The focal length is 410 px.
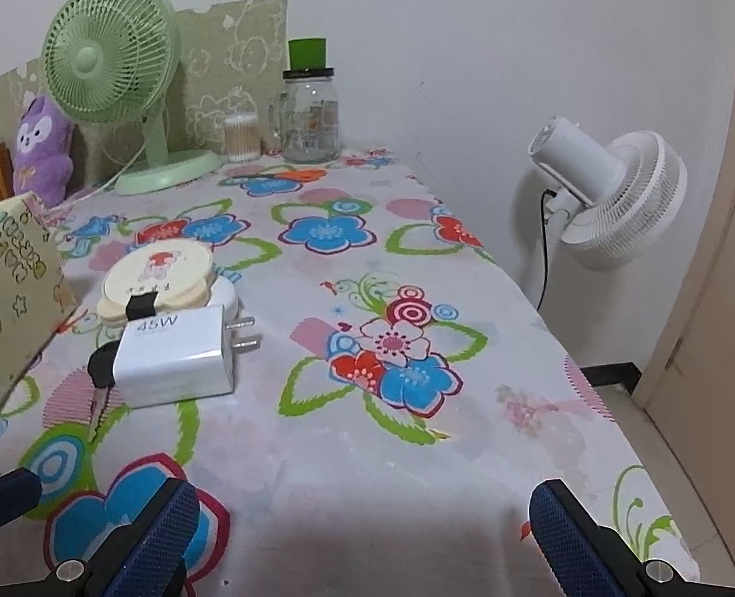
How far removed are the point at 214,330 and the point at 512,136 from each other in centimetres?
72.2

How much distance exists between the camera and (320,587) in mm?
109

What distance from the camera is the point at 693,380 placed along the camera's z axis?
2.922 feet

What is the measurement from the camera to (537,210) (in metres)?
0.813

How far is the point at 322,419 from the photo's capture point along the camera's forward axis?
170mm

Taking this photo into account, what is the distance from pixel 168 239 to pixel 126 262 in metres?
0.126

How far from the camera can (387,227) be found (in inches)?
14.02

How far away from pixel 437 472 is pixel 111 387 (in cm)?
17.2

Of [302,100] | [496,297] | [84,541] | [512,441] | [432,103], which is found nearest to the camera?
[84,541]

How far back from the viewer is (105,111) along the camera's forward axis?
0.417m

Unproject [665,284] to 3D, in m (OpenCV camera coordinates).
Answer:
(0.847, -0.078, 0.958)

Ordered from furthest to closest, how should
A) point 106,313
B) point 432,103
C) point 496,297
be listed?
point 432,103
point 496,297
point 106,313

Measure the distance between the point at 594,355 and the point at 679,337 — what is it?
0.280 meters

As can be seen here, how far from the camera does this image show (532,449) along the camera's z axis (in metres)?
0.158

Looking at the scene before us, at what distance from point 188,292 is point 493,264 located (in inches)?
8.48

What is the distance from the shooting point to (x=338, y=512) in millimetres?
134

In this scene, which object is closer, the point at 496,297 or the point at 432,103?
the point at 496,297

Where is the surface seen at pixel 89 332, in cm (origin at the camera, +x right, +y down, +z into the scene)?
(-18.5, 1.5, 23.0)

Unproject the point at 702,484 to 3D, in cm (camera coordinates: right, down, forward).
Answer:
(98.5, 48.3, 80.6)

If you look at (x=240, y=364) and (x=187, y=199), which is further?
(x=187, y=199)

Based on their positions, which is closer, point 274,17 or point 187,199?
point 187,199

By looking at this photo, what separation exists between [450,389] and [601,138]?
812 mm

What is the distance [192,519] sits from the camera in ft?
0.313
